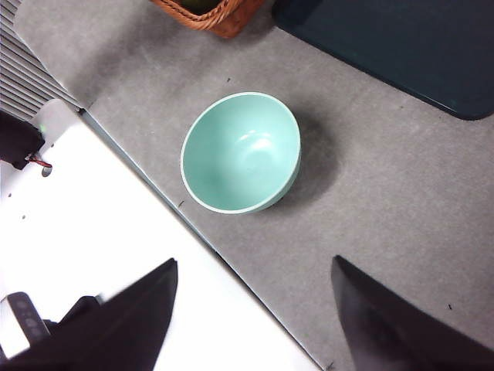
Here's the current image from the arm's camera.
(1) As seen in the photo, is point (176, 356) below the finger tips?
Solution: Yes
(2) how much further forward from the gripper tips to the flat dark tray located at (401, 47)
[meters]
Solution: ~0.267 m
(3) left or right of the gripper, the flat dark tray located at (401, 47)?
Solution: Right
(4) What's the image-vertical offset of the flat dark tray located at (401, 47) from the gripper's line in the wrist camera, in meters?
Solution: Up 0.073 m
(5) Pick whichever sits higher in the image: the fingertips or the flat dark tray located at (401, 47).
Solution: The flat dark tray located at (401, 47)
